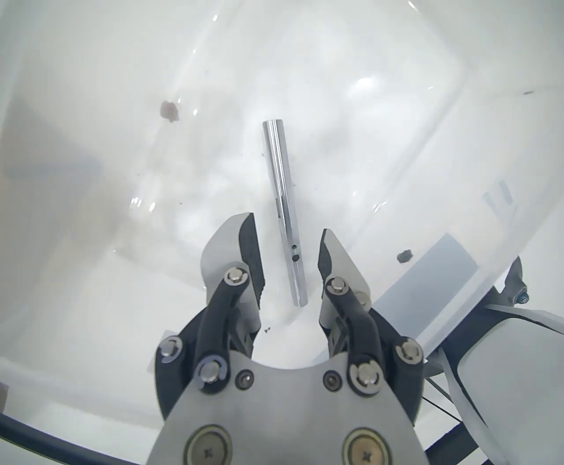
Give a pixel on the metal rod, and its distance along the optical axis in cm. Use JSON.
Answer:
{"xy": [283, 207], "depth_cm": 17.6}

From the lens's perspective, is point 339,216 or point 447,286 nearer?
point 339,216

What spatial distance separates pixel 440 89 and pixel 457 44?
1.42 inches

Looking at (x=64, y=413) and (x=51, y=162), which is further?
(x=64, y=413)

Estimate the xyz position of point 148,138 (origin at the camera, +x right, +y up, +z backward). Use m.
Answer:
(-0.088, 0.066, -0.145)

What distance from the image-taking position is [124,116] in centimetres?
13.8

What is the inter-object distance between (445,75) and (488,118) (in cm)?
6.1

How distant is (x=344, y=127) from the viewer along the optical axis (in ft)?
0.53

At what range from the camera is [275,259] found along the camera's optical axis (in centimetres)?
19.1

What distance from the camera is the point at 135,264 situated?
0.585ft

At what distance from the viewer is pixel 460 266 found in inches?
8.91

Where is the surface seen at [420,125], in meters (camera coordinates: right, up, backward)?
(0.121, 0.088, -0.168)

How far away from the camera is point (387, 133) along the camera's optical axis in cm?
16.8

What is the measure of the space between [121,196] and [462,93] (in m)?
0.29

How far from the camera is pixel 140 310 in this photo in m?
0.20

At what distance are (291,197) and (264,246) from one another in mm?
49

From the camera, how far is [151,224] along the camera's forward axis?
166 mm
